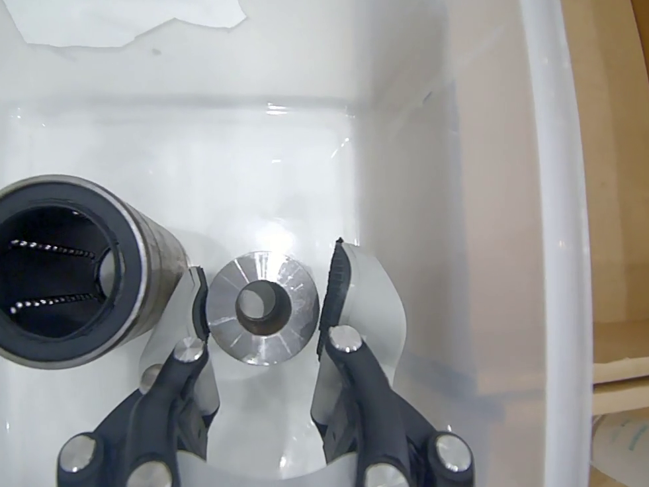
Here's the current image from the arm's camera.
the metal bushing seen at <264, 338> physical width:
37 mm
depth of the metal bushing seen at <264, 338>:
102 mm
